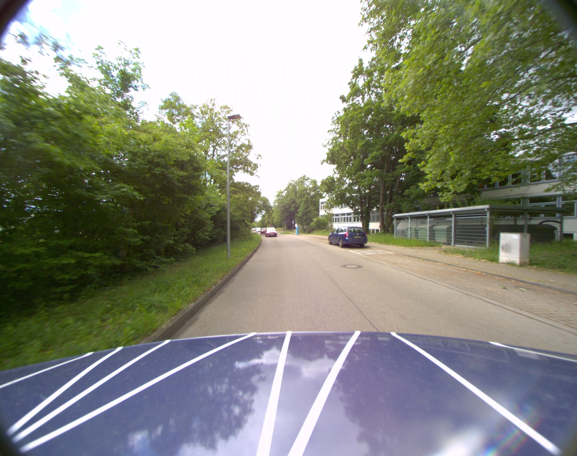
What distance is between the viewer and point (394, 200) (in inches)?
1019

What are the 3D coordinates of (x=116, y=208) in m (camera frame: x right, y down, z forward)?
(-3.99, -0.49, 4.67)

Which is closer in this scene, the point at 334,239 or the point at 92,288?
the point at 92,288

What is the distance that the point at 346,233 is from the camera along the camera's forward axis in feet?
45.4

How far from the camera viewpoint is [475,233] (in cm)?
1167

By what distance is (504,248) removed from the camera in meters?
7.03

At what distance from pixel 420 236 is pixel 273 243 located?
13309 millimetres

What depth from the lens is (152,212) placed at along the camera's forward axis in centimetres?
602

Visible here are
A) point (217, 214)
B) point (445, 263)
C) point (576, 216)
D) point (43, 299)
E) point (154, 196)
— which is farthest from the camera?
point (576, 216)

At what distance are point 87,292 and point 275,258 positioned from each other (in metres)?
7.51

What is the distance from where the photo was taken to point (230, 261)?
8430 millimetres

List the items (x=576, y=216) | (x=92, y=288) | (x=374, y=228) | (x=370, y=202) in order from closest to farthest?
(x=92, y=288) < (x=576, y=216) < (x=370, y=202) < (x=374, y=228)

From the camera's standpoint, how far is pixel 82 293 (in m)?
4.65

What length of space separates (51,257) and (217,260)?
5496 mm

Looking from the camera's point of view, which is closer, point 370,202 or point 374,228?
point 370,202

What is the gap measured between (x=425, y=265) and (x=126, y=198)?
9.97 m

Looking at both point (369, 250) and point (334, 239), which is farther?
point (334, 239)

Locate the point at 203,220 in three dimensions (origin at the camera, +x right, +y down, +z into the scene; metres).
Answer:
(-4.17, -0.47, 9.83)

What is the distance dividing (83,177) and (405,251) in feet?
46.1

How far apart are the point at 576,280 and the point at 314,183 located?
63876 millimetres

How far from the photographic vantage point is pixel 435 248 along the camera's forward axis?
13.2m

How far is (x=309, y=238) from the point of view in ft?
95.6

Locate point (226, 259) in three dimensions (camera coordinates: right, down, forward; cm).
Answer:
(-265, 121, 850)
